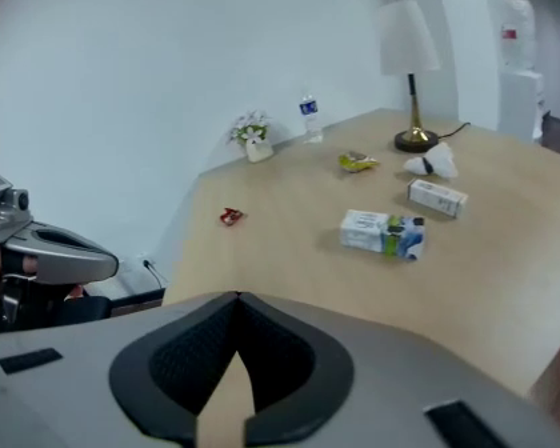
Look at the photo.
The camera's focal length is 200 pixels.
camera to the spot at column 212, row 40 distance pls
Depth: 560 mm.
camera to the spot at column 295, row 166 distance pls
Depth: 635 mm.
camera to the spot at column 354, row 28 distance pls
Depth: 664 mm.
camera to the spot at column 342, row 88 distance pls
Depth: 813 mm.
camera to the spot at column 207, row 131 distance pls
Depth: 758 mm.
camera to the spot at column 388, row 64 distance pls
Depth: 389 mm.
